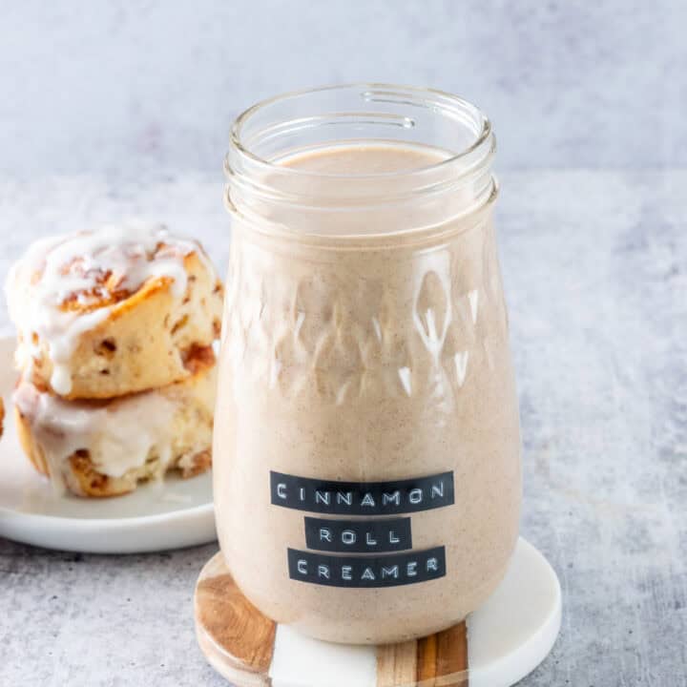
**Question:** Please determine how far apart the jar rim near [378, 90] and the glass mason jar near [366, 366] are.
**Answer:** 8.9 centimetres.

**Question:** How far does the camera sit from the glass mason jar near [366, 366]?
**Answer:** 53.0 centimetres.

**Question:** Does the gap between the lens and the stacked cinnamon roll near [115, 356] exceed 29 centimetres? Yes or no?
**Answer:** Yes.

**Question:** The wooden coaster near [392, 665] to the stacked cinnamon roll near [115, 356], how far?
**Answer:** 15.4 centimetres.

**Question:** please estimate depth for the jar rim near [378, 90]
**Answer:** 57.0 centimetres.

**Question:** How far does the camera sit from the wooden coaster near [392, 665]?
**Answer:** 56.6 centimetres.

**Question:** Does the camera see pixel [575, 233] at a greater distance than pixel [57, 500]? Yes or no?
**Answer:** Yes.

